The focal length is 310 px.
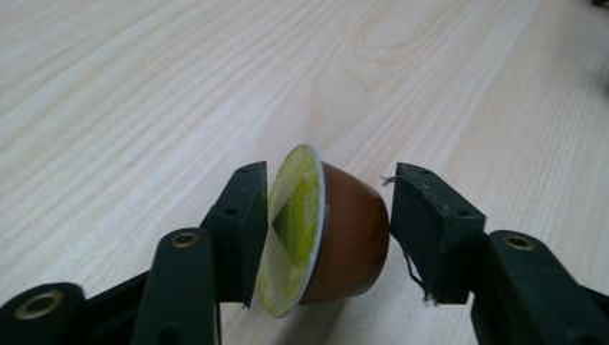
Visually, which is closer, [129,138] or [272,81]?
[129,138]

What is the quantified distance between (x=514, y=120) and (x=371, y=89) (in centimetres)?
7.9

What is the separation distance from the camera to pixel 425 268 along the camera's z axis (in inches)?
3.12

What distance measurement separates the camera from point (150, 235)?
4.71 inches

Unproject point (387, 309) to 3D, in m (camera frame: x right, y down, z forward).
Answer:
(0.031, 0.051, 0.116)

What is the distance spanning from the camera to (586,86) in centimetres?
18.4

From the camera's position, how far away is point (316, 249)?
74 mm

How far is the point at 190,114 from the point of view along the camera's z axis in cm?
14.7

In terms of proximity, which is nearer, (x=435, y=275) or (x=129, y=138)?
(x=435, y=275)

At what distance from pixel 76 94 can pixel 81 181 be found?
4.8 centimetres

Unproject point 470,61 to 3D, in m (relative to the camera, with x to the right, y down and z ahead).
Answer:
(0.099, -0.067, 0.185)

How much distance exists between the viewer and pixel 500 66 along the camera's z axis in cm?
18.5

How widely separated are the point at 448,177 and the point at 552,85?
102 millimetres

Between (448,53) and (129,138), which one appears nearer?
(129,138)

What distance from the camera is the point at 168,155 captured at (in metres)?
0.136

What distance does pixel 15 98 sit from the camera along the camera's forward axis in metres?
0.143

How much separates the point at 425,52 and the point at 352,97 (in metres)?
0.061

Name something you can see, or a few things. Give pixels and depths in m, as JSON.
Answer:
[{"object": "wooden table", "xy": [144, 86], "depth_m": 0.152}, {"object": "brown coffee capsule", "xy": [345, 230], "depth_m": 0.079}]
